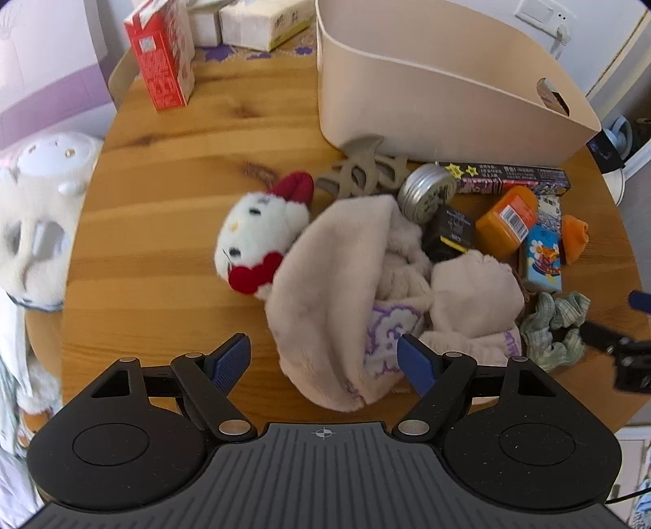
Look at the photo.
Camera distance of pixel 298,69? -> Looks like 29.4cm.
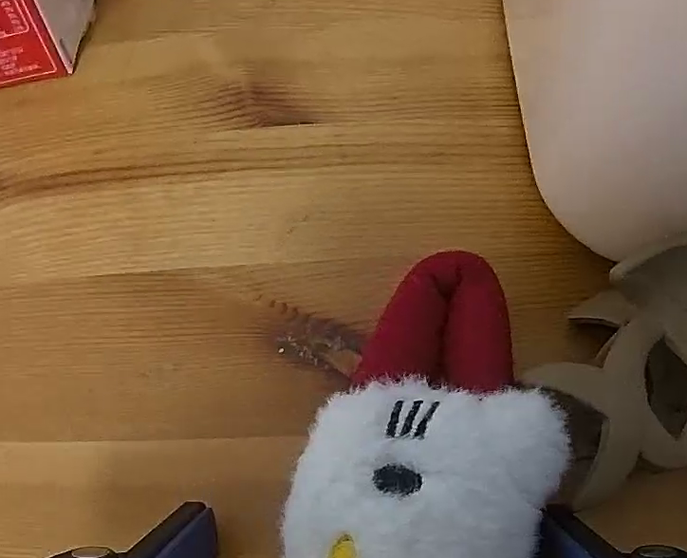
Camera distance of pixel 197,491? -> Looks like 15.7cm.
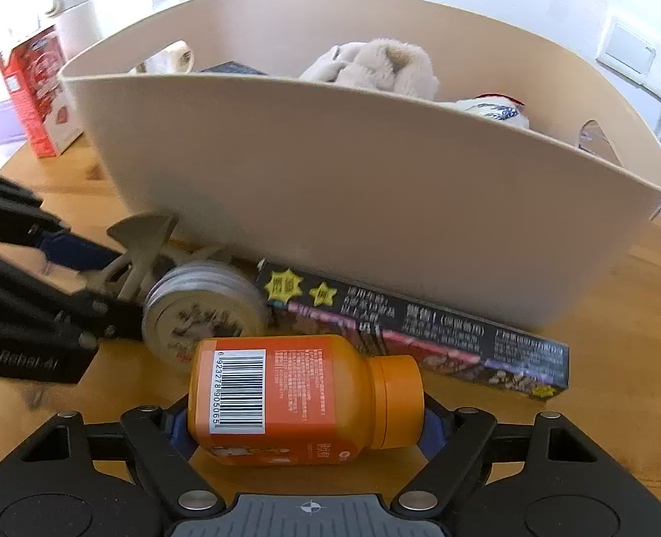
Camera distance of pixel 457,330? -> Looks like 16.0cm.
